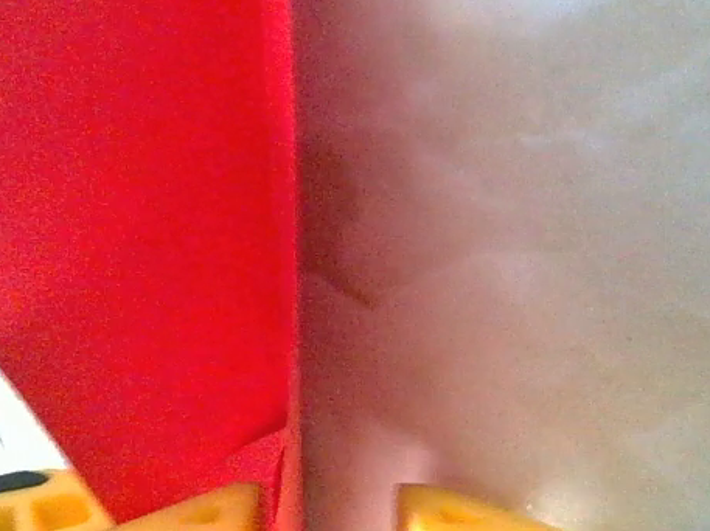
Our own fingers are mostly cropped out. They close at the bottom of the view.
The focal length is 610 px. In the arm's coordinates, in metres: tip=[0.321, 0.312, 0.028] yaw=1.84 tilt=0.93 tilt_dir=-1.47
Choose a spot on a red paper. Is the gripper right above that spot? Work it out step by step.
Red paper: at (64, 97)
Going straight down, the gripper lands at: (410, 473)
Gap right in the image ≈ -0.039 m
Gap up in the image ≈ 0.061 m
Image right, in the arm's axes = (cos(yaw), sin(yaw)) = (cos(1.84), sin(1.84)) = (-0.266, 0.964)
Image up, in the arm's axes = (-sin(yaw), cos(yaw)) = (-0.964, -0.266)
Move = gap right × image right + gap up × image up = -0.039 × (-0.266, 0.964) + 0.061 × (-0.964, -0.266) = (-0.048, -0.054) m
Goal = tip + move = (0.321, 0.312) + (-0.048, -0.054) = (0.273, 0.258) m
Length of the move = √((-0.048)² + (-0.054)²) = 0.072 m
Lined up (within 0.02 m)? 0.072 ≥ 0.02, so no
